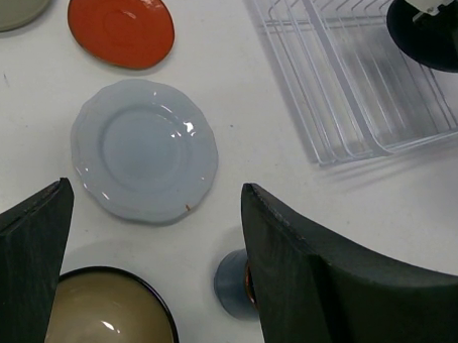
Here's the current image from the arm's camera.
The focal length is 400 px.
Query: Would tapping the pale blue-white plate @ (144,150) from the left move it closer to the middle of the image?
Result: yes
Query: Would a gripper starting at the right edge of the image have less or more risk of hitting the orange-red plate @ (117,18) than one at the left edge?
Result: less
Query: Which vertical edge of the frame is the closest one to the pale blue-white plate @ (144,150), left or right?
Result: left
